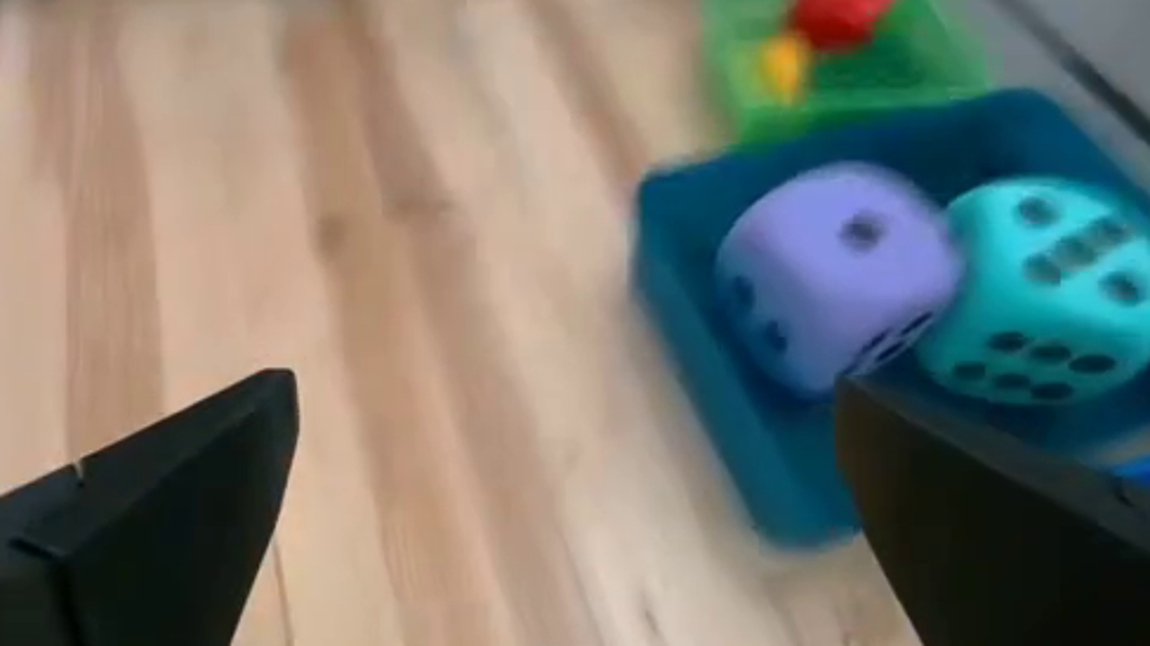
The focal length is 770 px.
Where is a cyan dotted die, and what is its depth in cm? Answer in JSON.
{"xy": [1052, 328], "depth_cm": 32.6}
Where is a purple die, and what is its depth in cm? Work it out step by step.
Position in the image: (837, 262)
Edge pixels: (740, 332), (936, 207)
Span in pixels = sqrt((936 - 740)^2 + (332 - 207)^2) = 232 px
True span ≈ 10.4 cm
Depth = focal length * true span / span in pixels = 770 * 10.4 / 232 = 34.5 cm
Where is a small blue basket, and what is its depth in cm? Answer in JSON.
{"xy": [995, 137], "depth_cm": 43.3}
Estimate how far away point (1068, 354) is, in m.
0.335
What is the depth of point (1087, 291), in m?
0.326
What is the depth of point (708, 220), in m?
0.405
